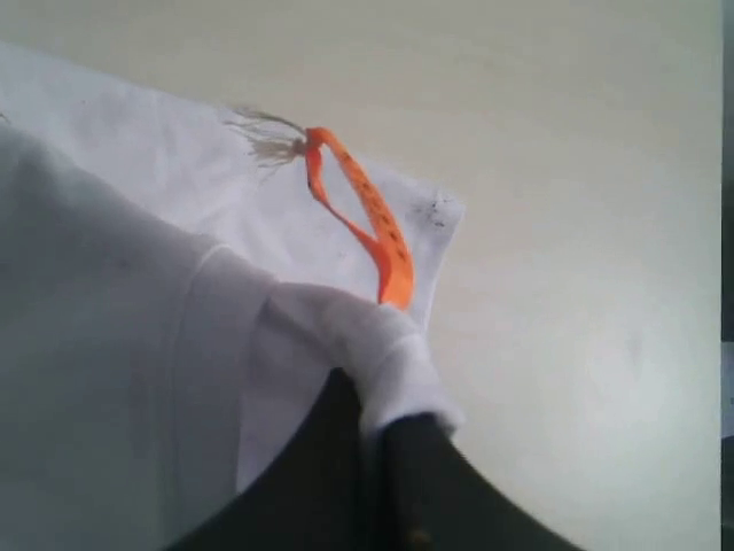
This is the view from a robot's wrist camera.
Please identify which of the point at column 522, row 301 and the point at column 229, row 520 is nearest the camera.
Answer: the point at column 229, row 520
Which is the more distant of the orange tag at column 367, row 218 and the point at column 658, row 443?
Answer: the point at column 658, row 443
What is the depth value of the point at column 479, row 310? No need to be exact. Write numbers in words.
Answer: thirty-seven centimetres
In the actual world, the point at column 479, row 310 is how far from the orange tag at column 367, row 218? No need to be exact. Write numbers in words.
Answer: ten centimetres
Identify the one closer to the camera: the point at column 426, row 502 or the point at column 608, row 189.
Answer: the point at column 426, row 502
